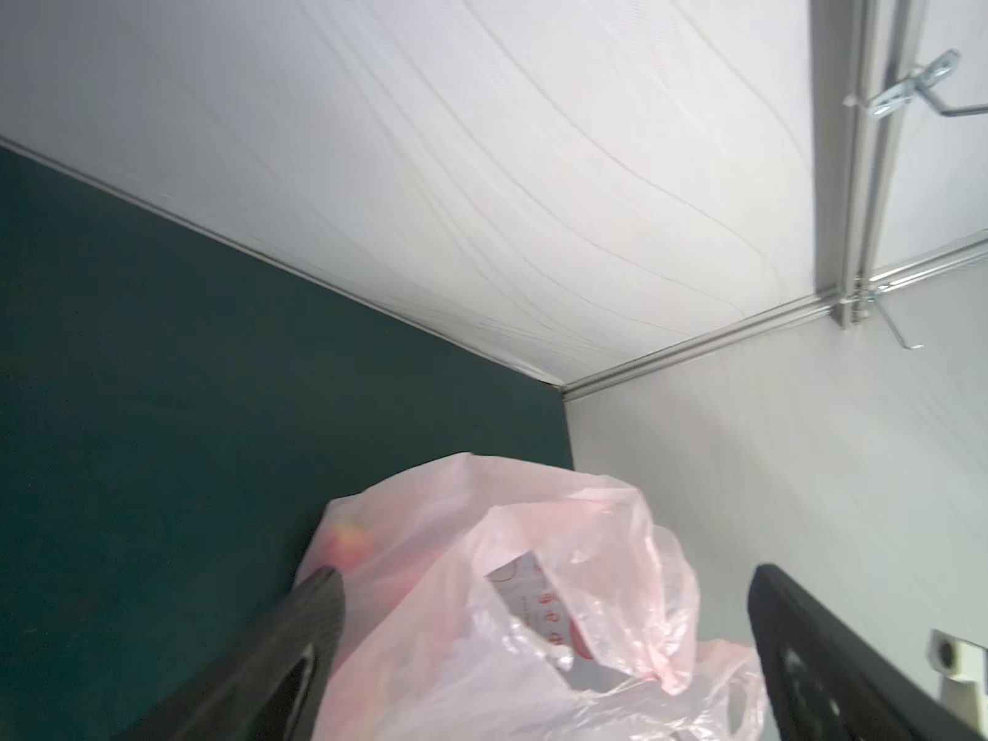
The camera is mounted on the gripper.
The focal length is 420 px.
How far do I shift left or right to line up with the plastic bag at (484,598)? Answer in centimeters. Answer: 3.3 centimeters left
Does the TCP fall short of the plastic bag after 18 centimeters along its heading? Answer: no
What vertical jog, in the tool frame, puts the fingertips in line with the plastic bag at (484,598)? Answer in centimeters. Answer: 12.7 centimeters down
